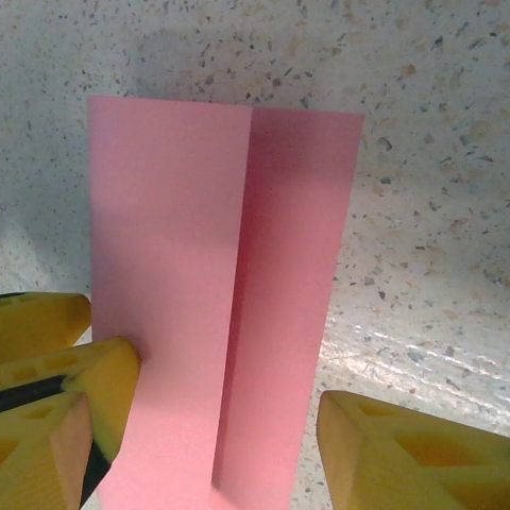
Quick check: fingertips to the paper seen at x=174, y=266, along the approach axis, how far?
around 5.9 centimeters
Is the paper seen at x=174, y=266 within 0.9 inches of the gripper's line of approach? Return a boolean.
true
